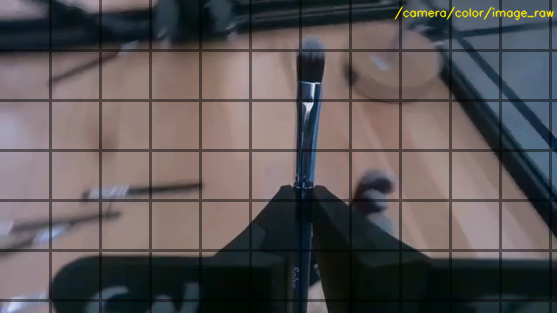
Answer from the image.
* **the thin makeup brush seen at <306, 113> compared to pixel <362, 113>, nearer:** The thin makeup brush seen at <306, 113>
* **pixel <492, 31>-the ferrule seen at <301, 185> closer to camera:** The ferrule seen at <301, 185>
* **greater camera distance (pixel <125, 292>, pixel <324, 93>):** Pixel <324, 93>
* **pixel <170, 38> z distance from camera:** 470 mm
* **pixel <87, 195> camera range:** 338 mm
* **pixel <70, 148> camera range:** 375 mm
